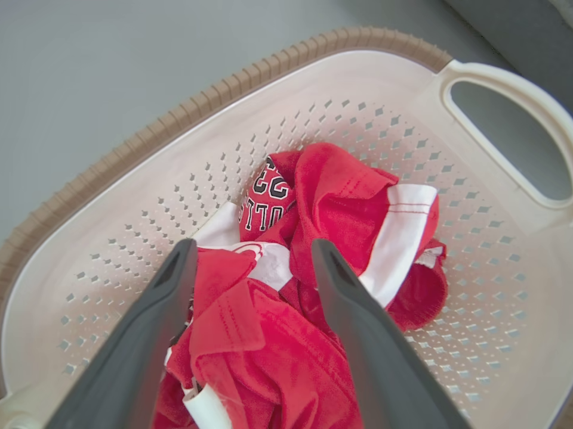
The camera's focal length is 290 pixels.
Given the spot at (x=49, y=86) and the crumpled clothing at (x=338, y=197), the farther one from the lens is the spot at (x=49, y=86).
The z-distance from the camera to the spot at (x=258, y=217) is 23 cm.
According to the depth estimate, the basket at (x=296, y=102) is 22 cm from the camera.
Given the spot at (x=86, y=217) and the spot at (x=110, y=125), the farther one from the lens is the spot at (x=110, y=125).
